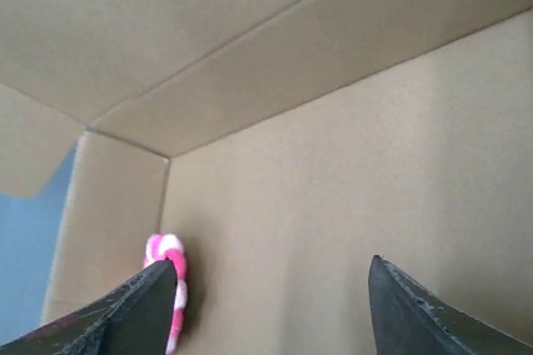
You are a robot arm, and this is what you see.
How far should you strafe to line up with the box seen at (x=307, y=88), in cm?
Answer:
1.6 to the right
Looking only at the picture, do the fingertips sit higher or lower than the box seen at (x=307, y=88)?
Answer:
lower
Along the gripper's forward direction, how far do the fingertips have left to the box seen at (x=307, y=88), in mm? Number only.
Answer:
124
